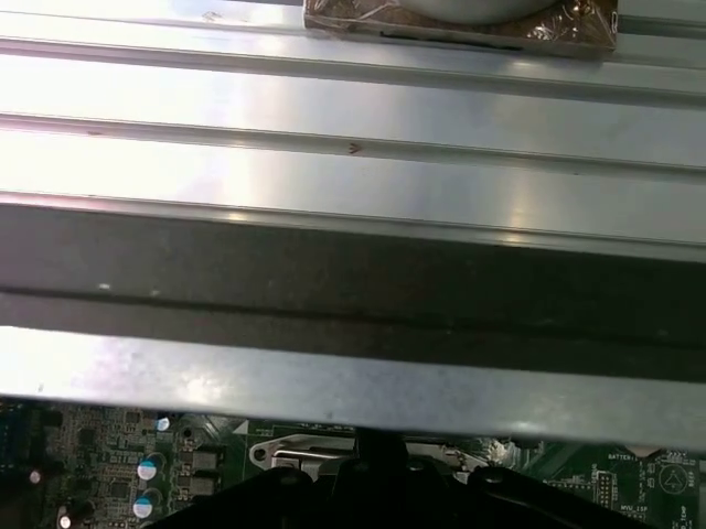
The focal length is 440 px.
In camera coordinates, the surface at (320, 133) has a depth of 0.22 metres.
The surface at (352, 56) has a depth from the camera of 0.23 metres.
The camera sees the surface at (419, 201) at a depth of 0.22 metres.
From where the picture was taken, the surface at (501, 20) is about 0.22 metres away.
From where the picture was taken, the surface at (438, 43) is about 0.23 metres away.
